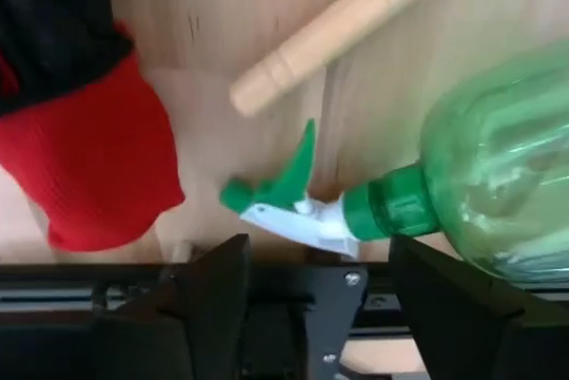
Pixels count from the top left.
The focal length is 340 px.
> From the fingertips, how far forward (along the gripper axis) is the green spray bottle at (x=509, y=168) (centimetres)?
1.6 cm
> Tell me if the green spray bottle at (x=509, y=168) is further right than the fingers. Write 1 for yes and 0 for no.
1
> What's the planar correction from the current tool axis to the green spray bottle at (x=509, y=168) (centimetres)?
right: 6.5 cm, then up: 2.4 cm
